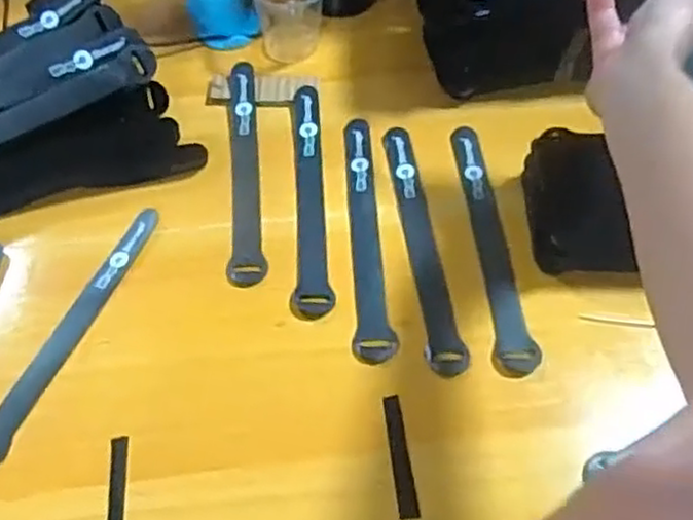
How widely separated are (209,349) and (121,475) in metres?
0.092

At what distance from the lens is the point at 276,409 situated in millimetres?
441

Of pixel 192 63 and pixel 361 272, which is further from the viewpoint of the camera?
pixel 192 63

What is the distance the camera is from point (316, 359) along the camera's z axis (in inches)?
18.15

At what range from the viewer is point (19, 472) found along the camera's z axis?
0.416 m

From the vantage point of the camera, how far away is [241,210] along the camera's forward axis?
20.65 inches

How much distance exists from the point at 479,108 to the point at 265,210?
19.7cm

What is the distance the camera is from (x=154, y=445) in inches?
16.86

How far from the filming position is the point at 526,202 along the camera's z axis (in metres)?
0.528

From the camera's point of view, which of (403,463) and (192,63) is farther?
(192,63)

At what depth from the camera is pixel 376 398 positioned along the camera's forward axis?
446mm

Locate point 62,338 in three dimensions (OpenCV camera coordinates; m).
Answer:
(-0.186, 0.051, 0.465)

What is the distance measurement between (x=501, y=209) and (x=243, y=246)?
18.5 cm

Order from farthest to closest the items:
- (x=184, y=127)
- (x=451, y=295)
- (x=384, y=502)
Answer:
(x=184, y=127), (x=451, y=295), (x=384, y=502)

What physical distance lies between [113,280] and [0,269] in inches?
3.24

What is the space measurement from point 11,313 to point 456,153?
338 millimetres

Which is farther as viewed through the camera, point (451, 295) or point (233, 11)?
point (233, 11)

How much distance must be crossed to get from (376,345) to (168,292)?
14.3cm

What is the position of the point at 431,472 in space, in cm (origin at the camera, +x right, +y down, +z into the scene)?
(4.6, 11.9, 42.1)

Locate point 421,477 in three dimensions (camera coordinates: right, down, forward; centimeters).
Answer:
(4.0, 12.1, 41.9)

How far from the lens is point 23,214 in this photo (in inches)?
20.47

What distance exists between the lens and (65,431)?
43.1 centimetres

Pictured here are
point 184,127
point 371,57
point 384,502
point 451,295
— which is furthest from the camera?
point 371,57
